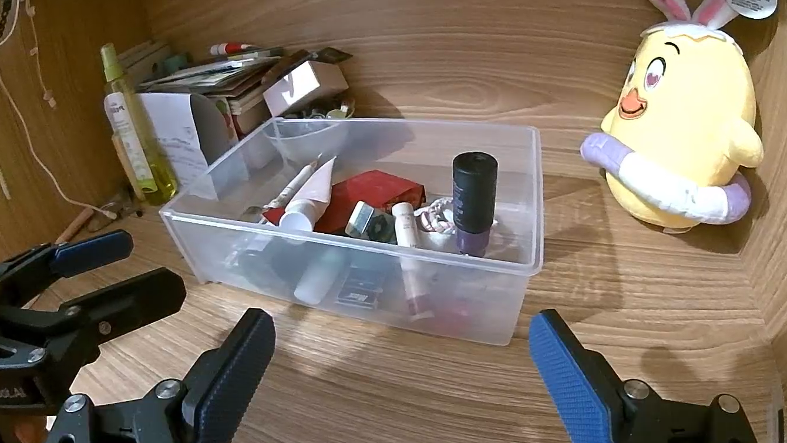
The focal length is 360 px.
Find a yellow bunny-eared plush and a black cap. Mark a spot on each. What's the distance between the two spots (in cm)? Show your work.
Yellow bunny-eared plush: at (685, 111), depth ≈ 18.7 cm
Black cap: at (473, 170), depth ≈ 19.6 cm
Gap in the image plane ≈ 16.7 cm
Depth gap = 19.6 - 18.7 = 0.9 cm
Distance = √(gap in the image plane² + depth gap²) = √(16.7² + 0.9²) = 16.7 cm
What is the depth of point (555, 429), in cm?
15.7
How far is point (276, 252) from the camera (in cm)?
21.1
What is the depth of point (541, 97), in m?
0.358
